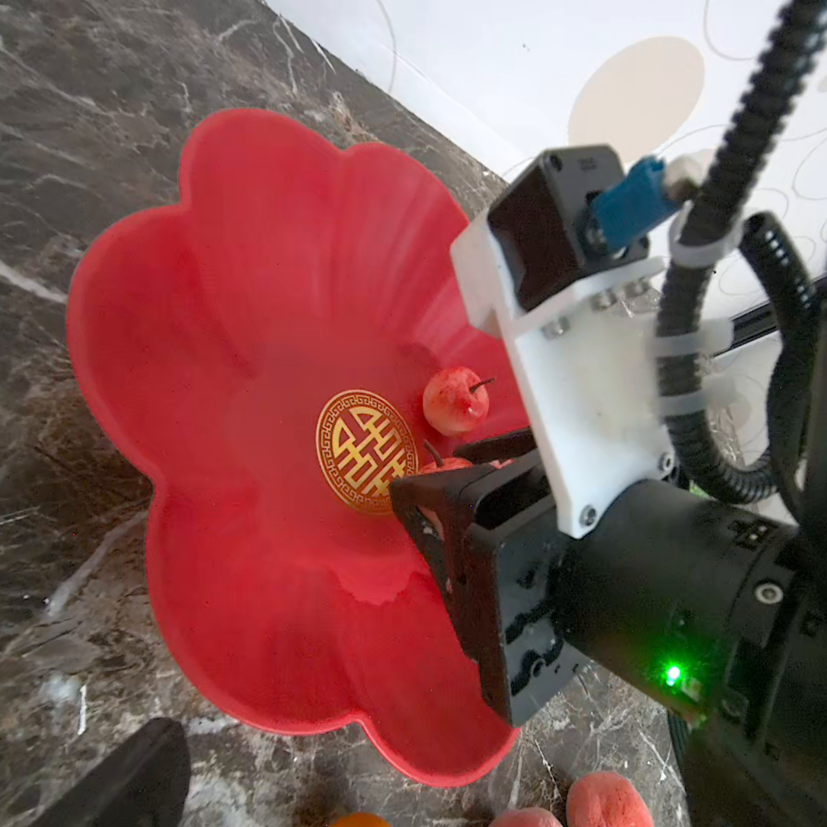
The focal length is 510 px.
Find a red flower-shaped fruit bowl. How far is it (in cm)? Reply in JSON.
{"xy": [270, 315], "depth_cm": 22.5}
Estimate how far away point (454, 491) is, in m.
0.16
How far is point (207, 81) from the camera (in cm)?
24.9
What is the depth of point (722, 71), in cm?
39.5
